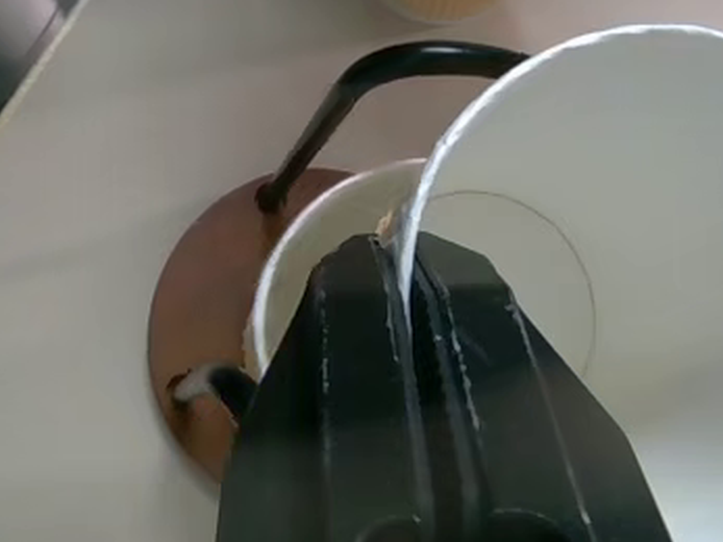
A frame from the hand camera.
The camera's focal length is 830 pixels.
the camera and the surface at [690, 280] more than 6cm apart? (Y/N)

Y

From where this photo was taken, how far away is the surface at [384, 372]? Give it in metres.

0.068m

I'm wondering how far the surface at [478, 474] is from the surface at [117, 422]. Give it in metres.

0.195m

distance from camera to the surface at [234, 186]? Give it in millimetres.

263mm

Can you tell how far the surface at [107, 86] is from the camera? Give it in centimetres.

25.7cm

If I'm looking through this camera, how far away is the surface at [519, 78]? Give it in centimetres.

8.9cm

